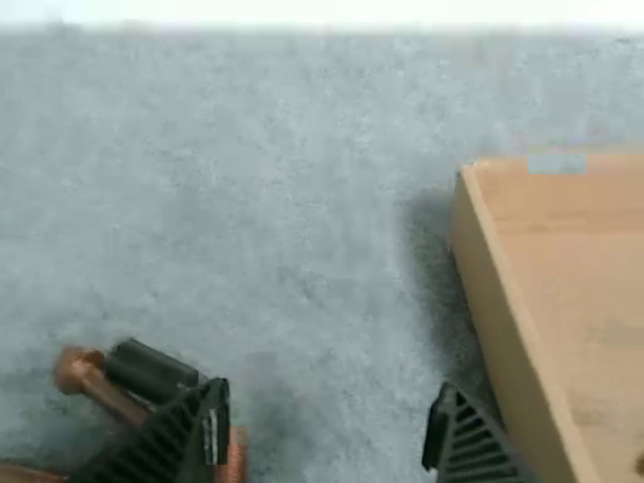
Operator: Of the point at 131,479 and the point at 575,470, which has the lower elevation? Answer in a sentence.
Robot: Of the point at 131,479 and the point at 575,470, the point at 575,470 is lower.
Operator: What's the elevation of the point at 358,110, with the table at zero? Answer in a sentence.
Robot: The point at 358,110 is 0.0in above the table.
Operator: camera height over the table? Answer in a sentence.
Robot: The lens's height over the table is 7.3in.
